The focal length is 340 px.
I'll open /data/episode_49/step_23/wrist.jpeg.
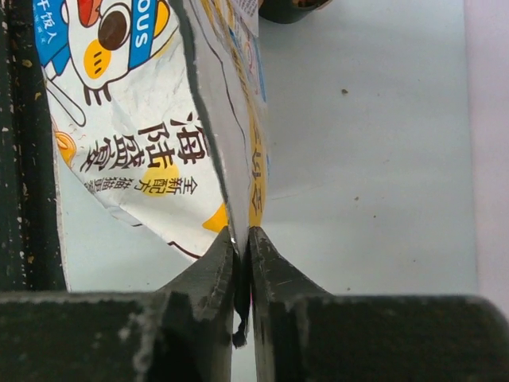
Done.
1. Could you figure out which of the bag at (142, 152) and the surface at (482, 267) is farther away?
The surface at (482, 267)
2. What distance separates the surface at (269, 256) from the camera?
Around 10.6 centimetres
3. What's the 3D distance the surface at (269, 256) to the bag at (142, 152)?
Around 11.8 centimetres
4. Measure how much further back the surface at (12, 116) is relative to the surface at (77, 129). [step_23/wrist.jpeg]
Around 9.3 centimetres
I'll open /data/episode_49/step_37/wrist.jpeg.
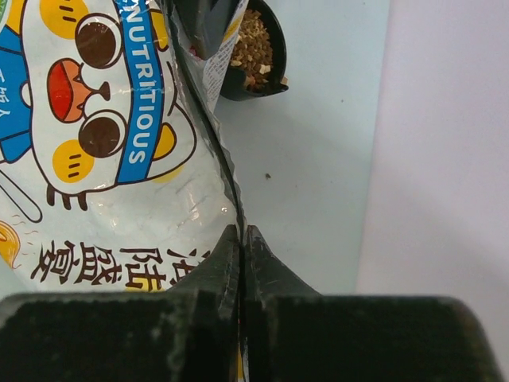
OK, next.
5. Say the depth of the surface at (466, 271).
Around 60.5 centimetres
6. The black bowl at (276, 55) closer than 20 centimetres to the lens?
No
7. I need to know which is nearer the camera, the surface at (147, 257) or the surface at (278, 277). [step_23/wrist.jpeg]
The surface at (278, 277)
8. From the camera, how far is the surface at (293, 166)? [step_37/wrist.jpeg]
Around 57.4 centimetres
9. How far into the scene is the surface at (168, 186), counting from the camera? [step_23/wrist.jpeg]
Around 18.4 centimetres
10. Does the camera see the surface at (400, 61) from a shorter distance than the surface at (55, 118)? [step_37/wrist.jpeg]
No
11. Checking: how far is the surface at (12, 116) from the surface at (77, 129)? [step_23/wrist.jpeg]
Around 14.7 centimetres
